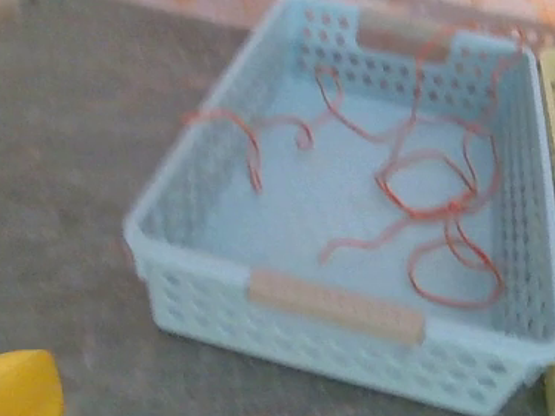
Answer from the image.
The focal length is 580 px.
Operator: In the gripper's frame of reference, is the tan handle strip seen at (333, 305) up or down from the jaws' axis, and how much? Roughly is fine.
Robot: The up/down move of the end effector in its own frame that lines it up with the tan handle strip seen at (333, 305) is 10 cm down.
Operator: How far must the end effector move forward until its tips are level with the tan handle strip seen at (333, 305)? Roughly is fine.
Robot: The tan handle strip seen at (333, 305) is 13 cm ahead.
